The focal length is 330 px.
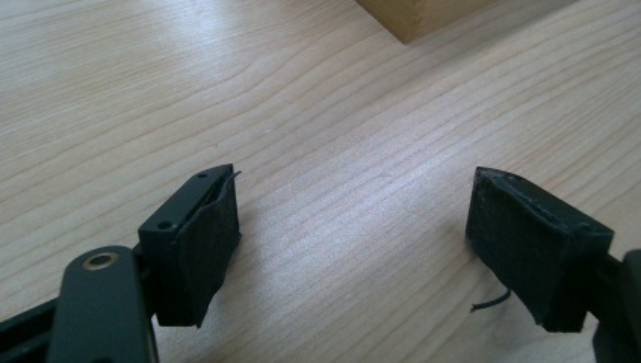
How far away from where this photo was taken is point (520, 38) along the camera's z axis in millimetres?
147

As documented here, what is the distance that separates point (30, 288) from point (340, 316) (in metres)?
0.09

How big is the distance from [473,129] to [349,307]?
8.0cm

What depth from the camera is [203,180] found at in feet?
0.27

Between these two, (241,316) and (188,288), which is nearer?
(188,288)

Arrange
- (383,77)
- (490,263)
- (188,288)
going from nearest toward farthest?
(188,288)
(490,263)
(383,77)

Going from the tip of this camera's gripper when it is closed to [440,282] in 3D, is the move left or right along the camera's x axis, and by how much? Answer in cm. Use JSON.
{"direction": "right", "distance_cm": 2.7}

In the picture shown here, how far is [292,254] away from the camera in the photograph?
0.10m

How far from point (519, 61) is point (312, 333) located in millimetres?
138

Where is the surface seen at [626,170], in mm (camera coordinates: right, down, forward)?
(109, -4, 117)

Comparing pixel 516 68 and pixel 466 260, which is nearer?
pixel 466 260

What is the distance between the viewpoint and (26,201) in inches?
4.29

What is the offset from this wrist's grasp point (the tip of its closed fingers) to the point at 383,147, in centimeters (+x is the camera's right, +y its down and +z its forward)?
(1.3, -2.0, 0.6)

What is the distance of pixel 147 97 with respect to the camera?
0.13 meters

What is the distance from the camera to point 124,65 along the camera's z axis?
137 millimetres

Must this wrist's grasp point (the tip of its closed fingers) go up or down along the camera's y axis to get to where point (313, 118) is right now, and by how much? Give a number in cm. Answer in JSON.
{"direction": "up", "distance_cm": 3.2}

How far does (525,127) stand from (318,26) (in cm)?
9.7

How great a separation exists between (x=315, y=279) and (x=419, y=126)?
69 mm

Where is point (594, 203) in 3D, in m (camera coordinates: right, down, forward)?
(0.093, 0.007, 0.111)

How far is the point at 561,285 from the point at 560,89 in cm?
10.4

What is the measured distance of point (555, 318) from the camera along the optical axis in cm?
6.6

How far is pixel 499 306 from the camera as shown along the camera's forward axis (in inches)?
3.76

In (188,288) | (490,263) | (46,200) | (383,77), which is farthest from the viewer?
(383,77)

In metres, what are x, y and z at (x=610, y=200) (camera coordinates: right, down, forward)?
(0.099, 0.006, 0.111)

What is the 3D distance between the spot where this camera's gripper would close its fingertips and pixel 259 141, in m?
0.04

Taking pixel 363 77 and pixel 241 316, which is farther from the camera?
pixel 363 77

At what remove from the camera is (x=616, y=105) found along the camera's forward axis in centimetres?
13.0
